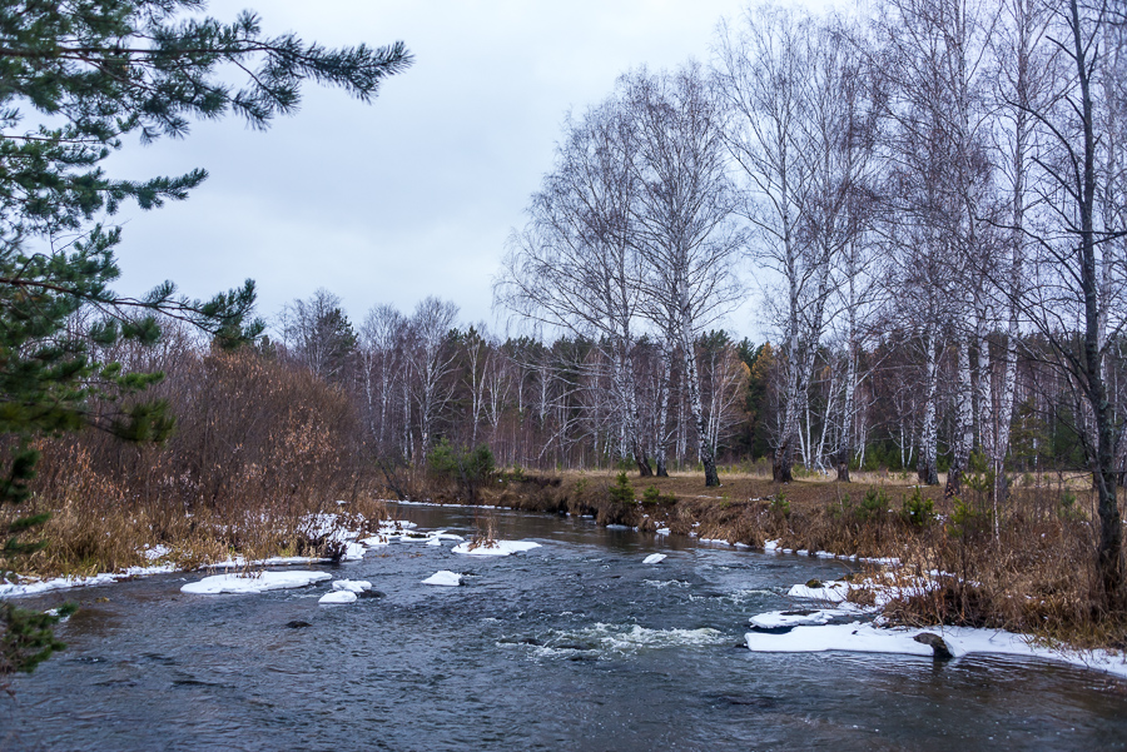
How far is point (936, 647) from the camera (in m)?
6.578
